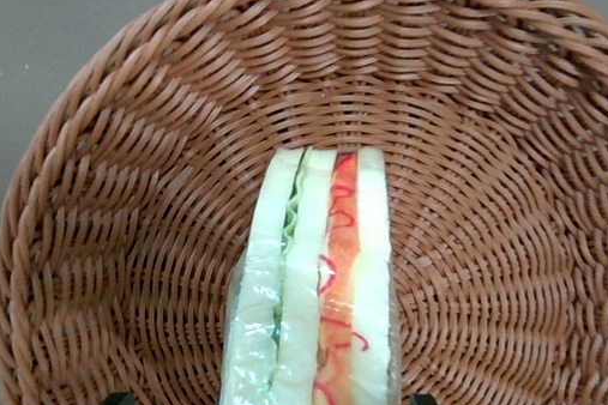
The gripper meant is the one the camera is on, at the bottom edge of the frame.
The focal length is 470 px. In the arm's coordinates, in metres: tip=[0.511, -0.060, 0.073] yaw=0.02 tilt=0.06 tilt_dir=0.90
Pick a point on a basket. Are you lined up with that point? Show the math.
Basket: at (499, 138)
Where the gripper would land: (275, 400)
Error right in the image ≈ 0.103 m
Error up in the image ≈ 0.097 m
Image right, in the arm's axes = (cos(yaw), sin(yaw)) = (cos(0.02), sin(0.02)) = (1.000, 0.020)
Image up, in the arm's axes = (-sin(yaw), cos(yaw)) = (-0.020, 1.000)
Move = error right × image right + error up × image up = 0.103 × (1.000, 0.020) + 0.097 × (-0.020, 1.000) = (0.101, 0.099) m
New position = tip + move = (0.511, -0.060) + (0.101, 0.099) = (0.612, 0.039) m
Length of the move = √(0.101² + 0.099²) = 0.141 m
Lined up (within 0.02 m)? 0.141 ≥ 0.02, so no
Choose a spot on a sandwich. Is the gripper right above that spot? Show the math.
Sandwich: at (307, 354)
Where the gripper would land: (275, 400)
Error right in the image ≈ 0.010 m
Error up in the image ≈ 0.024 m
Image right, in the arm's axes = (cos(yaw), sin(yaw)) = (cos(0.02), sin(0.02)) = (1.000, 0.020)
Image up, in the arm's axes = (-sin(yaw), cos(yaw)) = (-0.020, 1.000)
Move = error right × image right + error up × image up = 0.010 × (1.000, 0.020) + 0.024 × (-0.020, 1.000) = (0.010, 0.024) m
New position = tip + move = (0.511, -0.060) + (0.010, 0.024) = (0.521, -0.036) m
Length of the move = √(0.010² + 0.024²) = 0.026 m
Lined up (within 0.02 m)? 0.026 ≥ 0.02, so no
